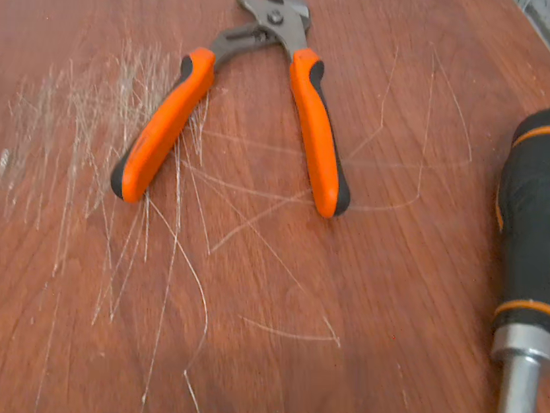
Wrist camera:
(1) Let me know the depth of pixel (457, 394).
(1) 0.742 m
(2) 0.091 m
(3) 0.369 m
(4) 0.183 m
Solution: (4) 0.183 m
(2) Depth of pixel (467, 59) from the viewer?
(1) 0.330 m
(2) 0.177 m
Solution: (1) 0.330 m
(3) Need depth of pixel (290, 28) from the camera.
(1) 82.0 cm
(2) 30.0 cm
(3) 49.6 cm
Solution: (2) 30.0 cm
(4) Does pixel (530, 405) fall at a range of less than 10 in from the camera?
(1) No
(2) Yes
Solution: (2) Yes
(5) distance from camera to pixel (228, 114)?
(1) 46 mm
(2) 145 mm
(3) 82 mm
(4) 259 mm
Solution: (4) 259 mm
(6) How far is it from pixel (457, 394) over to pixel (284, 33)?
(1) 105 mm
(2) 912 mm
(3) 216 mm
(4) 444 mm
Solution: (3) 216 mm
